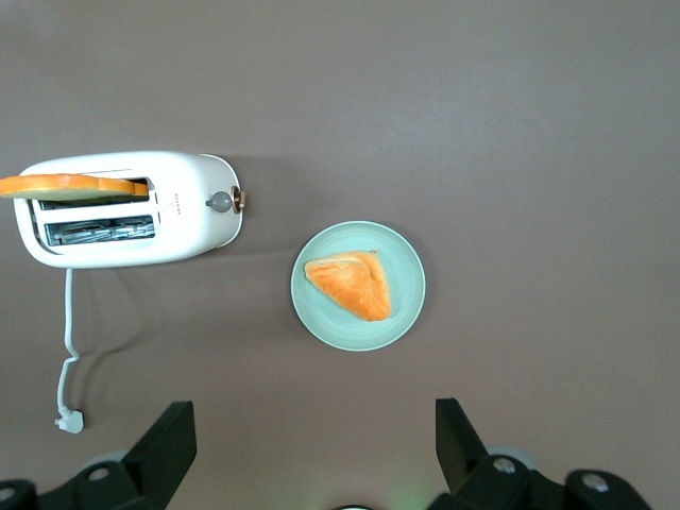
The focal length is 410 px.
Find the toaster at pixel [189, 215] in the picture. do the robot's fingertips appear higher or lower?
lower

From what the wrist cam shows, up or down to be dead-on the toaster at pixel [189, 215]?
up

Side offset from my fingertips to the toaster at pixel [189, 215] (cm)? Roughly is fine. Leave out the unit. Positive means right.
-17

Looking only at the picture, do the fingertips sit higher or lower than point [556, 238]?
lower

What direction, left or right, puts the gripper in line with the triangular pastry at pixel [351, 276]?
right

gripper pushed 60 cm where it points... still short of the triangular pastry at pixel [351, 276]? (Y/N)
N

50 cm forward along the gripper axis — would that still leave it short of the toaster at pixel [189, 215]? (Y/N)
N

